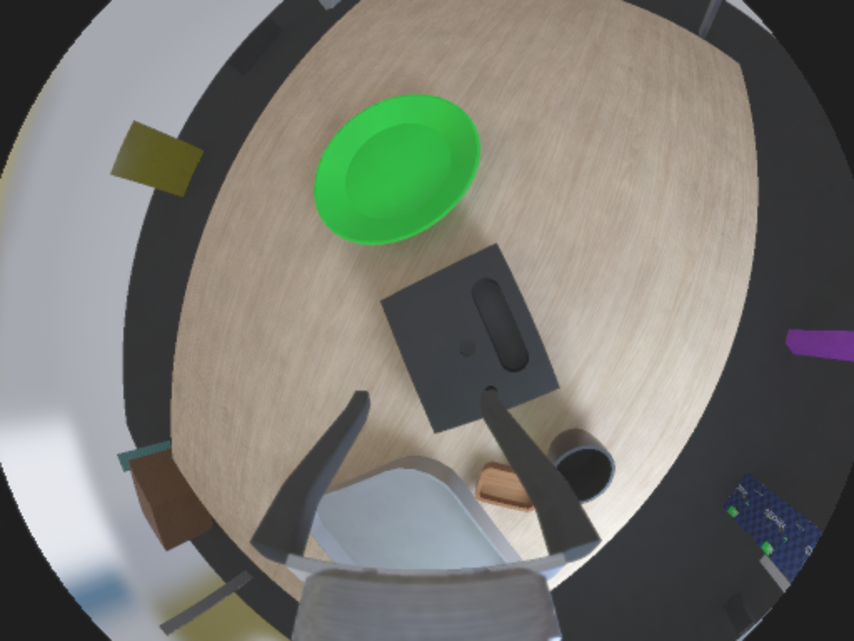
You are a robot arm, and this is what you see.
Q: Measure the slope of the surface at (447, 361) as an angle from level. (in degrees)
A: 0
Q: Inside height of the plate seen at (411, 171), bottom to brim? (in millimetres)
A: 23
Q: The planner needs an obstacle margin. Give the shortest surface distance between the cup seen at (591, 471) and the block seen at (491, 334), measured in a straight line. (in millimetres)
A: 57
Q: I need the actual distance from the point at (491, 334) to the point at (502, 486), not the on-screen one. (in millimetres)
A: 188
